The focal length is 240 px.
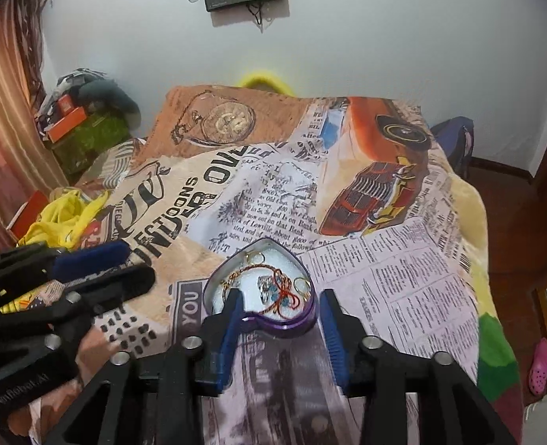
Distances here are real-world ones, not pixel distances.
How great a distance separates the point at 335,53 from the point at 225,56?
582 mm

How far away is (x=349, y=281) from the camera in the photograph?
0.746 feet

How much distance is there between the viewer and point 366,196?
31.0 centimetres

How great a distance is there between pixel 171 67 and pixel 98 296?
60.80 inches

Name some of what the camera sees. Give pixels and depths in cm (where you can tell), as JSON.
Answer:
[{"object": "tin", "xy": [286, 329], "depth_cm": 18.2}, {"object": "blanket", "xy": [385, 275], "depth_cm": 22.3}, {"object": "pink shoe", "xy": [540, 366]}]

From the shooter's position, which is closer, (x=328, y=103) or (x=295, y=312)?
(x=295, y=312)

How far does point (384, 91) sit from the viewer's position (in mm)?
1089

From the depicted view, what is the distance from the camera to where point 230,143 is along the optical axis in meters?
0.516

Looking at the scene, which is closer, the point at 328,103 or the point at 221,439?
the point at 221,439

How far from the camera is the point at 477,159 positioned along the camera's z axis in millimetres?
1201

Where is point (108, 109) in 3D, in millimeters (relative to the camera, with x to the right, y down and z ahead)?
(-1094, -769, 1221)

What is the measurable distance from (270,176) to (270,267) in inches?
5.65

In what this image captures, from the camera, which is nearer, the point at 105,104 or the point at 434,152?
the point at 434,152

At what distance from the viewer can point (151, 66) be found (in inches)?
45.45

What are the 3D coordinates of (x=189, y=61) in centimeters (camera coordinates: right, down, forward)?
(-48.8, -94.3, 113.1)

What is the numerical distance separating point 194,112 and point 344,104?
0.414 metres

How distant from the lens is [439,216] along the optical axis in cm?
28.5

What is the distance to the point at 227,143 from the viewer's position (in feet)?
1.692
